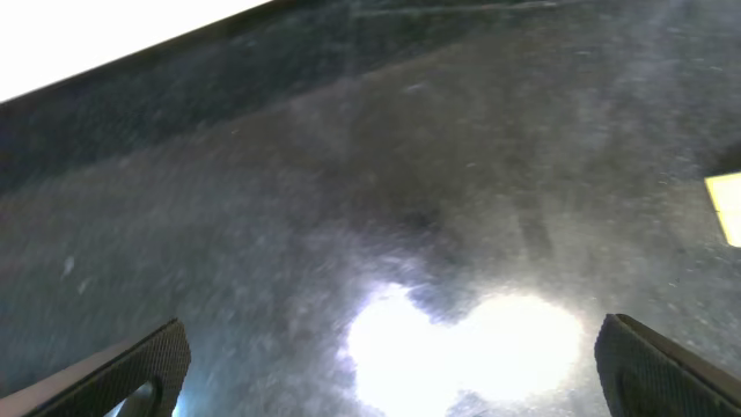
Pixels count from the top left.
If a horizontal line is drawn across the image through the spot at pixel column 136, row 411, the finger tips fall above it.
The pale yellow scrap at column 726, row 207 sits 25.7 centimeters from the camera.
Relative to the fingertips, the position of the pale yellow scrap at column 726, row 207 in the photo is higher.
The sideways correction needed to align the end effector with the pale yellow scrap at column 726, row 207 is 24.1 centimeters to the right.
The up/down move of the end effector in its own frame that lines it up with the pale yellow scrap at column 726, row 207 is 4.3 centimeters down.
